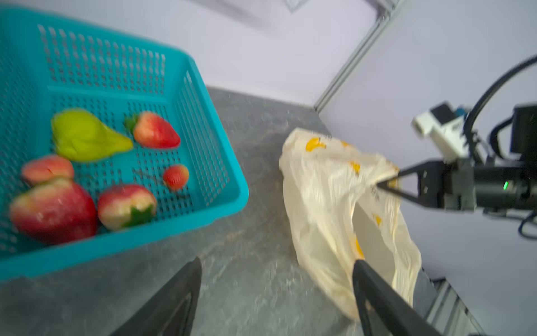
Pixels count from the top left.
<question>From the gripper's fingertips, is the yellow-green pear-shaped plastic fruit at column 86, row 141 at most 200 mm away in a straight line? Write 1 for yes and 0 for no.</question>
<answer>0</answer>
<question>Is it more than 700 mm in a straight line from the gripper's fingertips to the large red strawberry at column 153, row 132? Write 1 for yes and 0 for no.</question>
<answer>0</answer>
